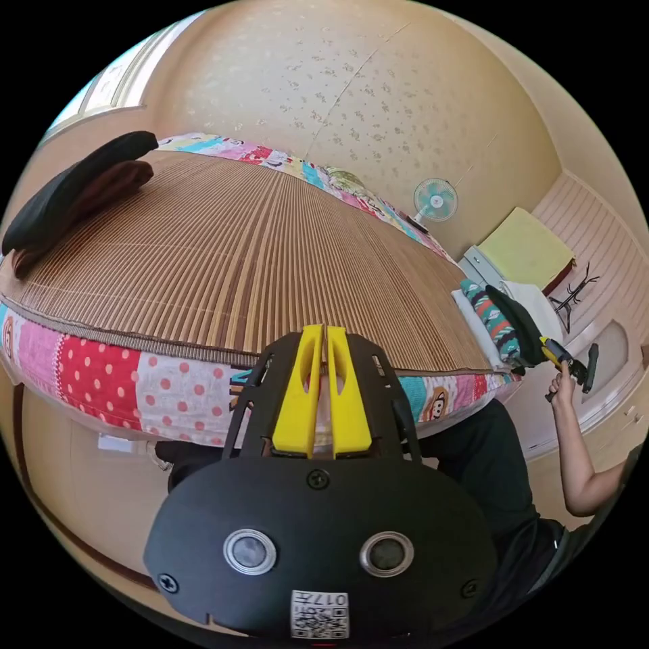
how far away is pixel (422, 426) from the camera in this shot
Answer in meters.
0.328 m.
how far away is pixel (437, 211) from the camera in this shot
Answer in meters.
1.283 m.
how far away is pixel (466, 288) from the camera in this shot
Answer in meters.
0.685 m.
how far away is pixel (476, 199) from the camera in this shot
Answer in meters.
1.423 m.
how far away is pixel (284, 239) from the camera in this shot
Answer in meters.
0.350 m.
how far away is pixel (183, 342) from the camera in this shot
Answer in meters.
0.159 m.
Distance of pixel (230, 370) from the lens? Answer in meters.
0.175 m.
